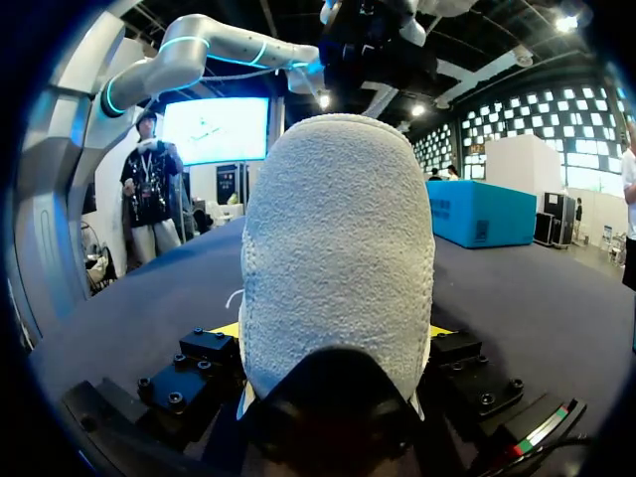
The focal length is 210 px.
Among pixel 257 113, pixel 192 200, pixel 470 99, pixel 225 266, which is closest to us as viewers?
pixel 225 266

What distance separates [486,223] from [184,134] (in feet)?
7.086

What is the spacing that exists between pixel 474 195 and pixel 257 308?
43.5 cm

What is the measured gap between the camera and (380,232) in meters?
0.057

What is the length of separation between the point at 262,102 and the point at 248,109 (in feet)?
0.498

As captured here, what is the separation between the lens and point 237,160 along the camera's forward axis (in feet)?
5.405

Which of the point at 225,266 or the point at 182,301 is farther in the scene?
the point at 225,266

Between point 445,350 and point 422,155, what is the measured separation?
752.1cm

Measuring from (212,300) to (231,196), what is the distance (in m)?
4.491

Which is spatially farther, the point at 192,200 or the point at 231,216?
the point at 231,216

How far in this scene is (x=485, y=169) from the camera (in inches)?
173.12

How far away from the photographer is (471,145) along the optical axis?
470.2 cm

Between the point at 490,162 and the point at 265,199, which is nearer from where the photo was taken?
the point at 265,199

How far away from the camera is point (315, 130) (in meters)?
0.063

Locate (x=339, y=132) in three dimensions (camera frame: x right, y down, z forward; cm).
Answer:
(0.3, -3.7, 6.3)

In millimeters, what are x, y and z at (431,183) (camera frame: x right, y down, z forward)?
(266, -162, 495)

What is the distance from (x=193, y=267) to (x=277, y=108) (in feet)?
19.984

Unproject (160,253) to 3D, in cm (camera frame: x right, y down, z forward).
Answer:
(-136.0, 7.6, 125.1)

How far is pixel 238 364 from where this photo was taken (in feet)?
0.249

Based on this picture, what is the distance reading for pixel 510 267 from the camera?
25.6 cm

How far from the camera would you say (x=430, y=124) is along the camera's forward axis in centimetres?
558.8

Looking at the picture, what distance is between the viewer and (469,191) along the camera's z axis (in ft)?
1.151

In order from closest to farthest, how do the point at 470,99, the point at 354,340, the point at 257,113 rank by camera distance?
the point at 354,340 < the point at 257,113 < the point at 470,99
